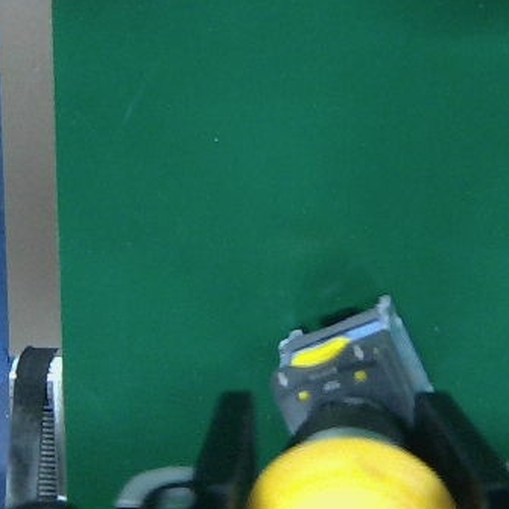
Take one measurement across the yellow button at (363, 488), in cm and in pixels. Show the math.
Physical size: about 3.4 cm
Opposite edges: (254, 488), (445, 488)
Size in pixels = 445 - 254 = 191 px
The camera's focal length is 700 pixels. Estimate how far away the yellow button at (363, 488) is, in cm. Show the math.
Distance from the camera = focal length * physical size / size in pixels = 700 * 3.4 / 191 = 12.5 cm
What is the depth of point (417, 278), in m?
0.184
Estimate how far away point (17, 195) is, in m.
0.256
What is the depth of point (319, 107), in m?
0.176
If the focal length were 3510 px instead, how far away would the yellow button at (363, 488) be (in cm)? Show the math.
Distance from the camera = focal length * physical size / size in pixels = 3510 * 3.4 / 191 = 62.5 cm
